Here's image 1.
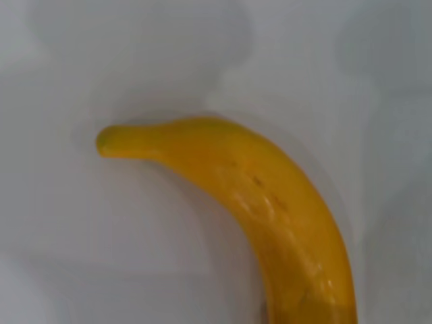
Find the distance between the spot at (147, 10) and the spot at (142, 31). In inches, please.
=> Roughly 0.3 inches
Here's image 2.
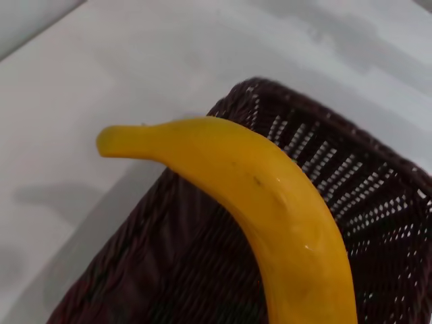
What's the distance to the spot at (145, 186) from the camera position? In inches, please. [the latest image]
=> Roughly 13.3 inches
